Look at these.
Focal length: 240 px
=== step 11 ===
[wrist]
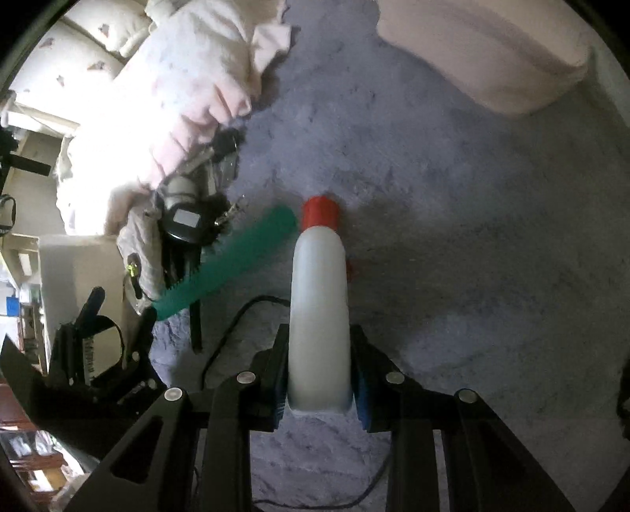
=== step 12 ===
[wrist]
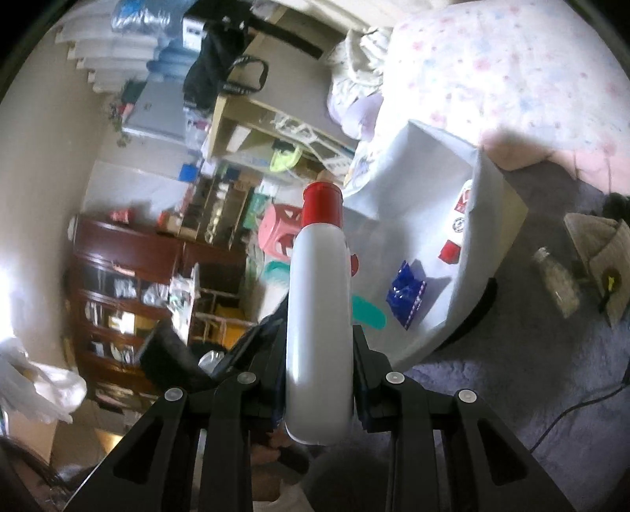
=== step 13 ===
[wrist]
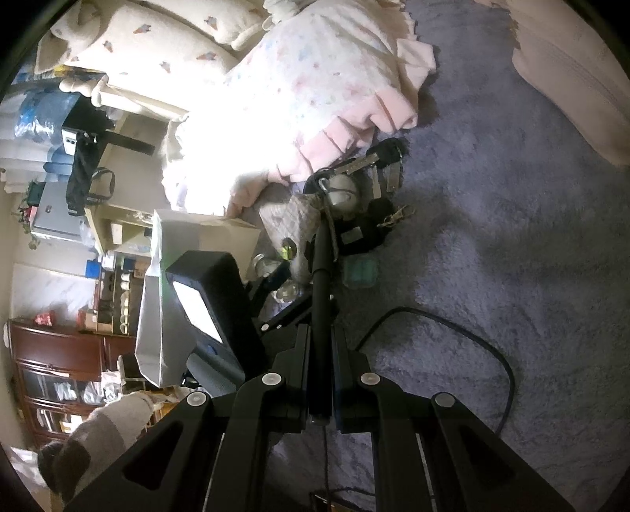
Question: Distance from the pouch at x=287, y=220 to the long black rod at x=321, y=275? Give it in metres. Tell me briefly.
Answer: It's about 0.128 m.

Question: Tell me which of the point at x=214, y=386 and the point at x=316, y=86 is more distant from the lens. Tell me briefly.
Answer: The point at x=316, y=86, by depth.

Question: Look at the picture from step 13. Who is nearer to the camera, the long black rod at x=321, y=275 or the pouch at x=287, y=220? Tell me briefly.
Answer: Should be the long black rod.

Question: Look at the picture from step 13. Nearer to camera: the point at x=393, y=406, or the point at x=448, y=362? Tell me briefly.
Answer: The point at x=393, y=406 sits closer.

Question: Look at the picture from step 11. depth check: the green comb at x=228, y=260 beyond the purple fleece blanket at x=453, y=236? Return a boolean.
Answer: true

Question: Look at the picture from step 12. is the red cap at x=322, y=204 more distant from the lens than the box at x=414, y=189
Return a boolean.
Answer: false

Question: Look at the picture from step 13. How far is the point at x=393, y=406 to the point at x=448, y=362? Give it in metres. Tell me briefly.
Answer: 0.135 m or so.

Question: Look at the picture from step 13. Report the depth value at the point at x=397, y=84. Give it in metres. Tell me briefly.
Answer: I'd say 0.182 m.

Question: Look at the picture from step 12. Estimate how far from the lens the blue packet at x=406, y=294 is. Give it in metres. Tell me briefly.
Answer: Depth: 0.329 m.

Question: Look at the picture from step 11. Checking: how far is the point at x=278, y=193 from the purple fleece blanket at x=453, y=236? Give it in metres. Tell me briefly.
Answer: About 0.128 m, straight-line.

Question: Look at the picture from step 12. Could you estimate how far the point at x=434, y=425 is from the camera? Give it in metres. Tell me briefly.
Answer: About 0.061 m.

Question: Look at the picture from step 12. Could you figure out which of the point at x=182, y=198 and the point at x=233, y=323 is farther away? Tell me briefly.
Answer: The more distant is the point at x=182, y=198.

